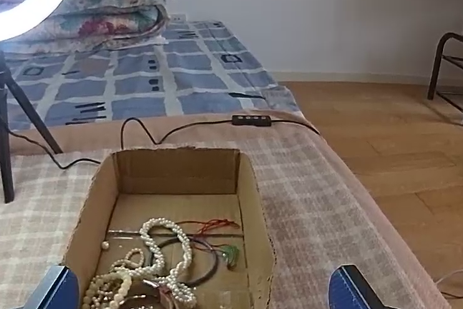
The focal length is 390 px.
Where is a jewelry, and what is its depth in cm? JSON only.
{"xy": [98, 294], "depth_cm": 33.8}
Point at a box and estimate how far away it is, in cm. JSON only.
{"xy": [136, 184], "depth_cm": 48.2}
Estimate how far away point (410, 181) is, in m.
1.106
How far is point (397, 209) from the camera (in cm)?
98.7
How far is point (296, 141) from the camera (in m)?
0.601
